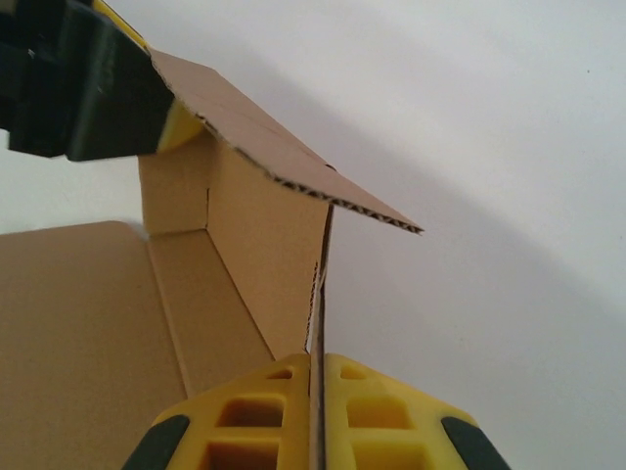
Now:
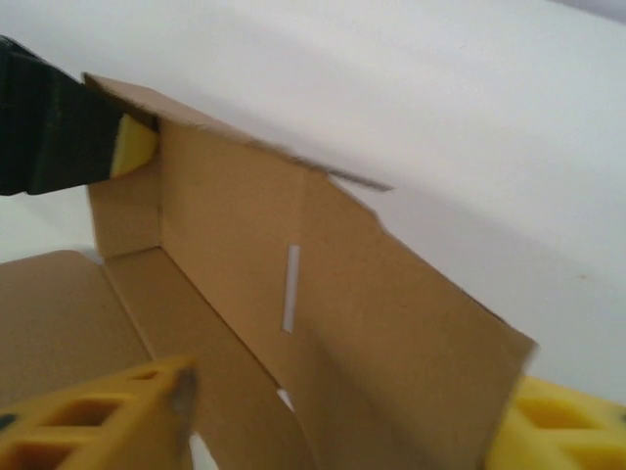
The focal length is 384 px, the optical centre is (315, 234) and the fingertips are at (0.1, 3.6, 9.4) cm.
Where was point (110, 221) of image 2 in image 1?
[158, 197]
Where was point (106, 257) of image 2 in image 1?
[151, 233]
